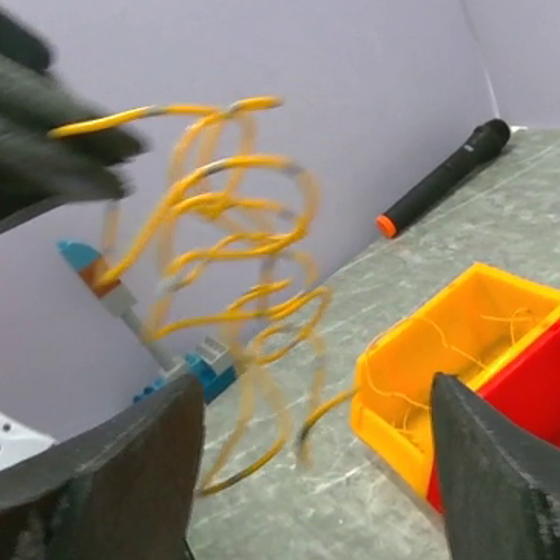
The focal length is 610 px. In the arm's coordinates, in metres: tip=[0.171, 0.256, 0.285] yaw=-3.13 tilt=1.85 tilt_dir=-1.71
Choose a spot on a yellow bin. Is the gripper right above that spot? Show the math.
Yellow bin: at (489, 315)
Where the gripper would land: (317, 388)
Gap right in the picture ≈ 0.029 m
Gap up in the picture ≈ 0.344 m
Picture right, in the arm's axes = (cos(yaw), sin(yaw)) = (cos(-3.13), sin(-3.13)) = (-1.000, -0.012)
Picture up, in the arm's axes = (-sin(yaw), cos(yaw)) = (0.012, -1.000)
Move = gap right × picture right + gap up × picture up = 0.029 × (-1.000, -0.012) + 0.344 × (0.012, -1.000) = (-0.025, -0.344) m
New position = tip + move = (0.171, 0.256) + (-0.025, -0.344) = (0.146, -0.088) m
Distance to move = √((-0.025)² + (-0.344)²) = 0.345 m
Lined up (within 0.02 m)? 0.345 ≥ 0.02, so no
